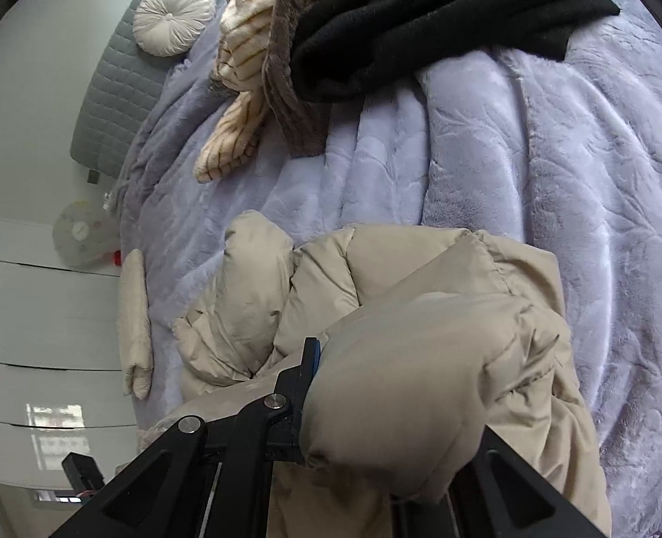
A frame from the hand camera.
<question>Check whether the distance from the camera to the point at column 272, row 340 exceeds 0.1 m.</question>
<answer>yes</answer>
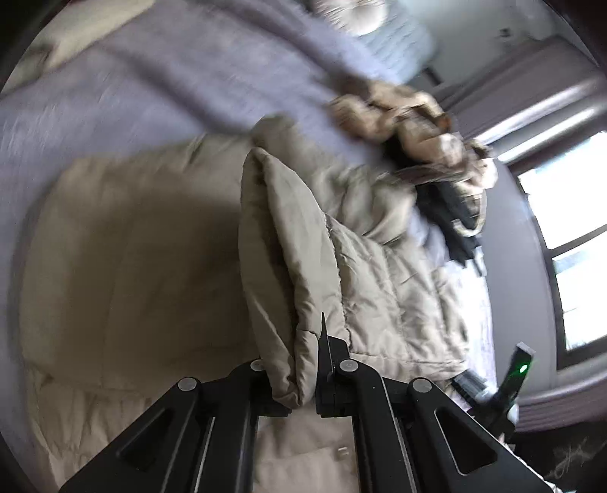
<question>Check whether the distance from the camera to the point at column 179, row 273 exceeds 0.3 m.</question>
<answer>no</answer>
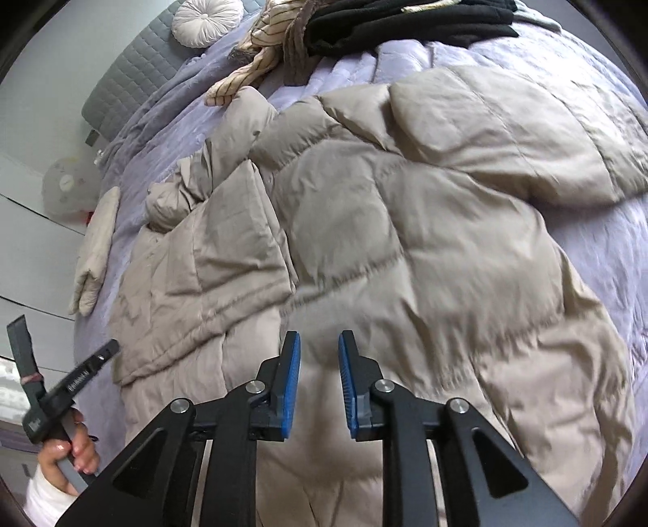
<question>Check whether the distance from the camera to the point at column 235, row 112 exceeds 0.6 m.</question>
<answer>no</answer>
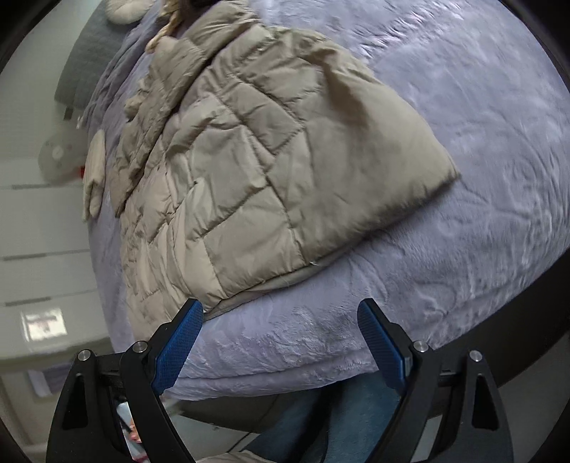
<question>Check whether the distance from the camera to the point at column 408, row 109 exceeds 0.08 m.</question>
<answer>yes</answer>
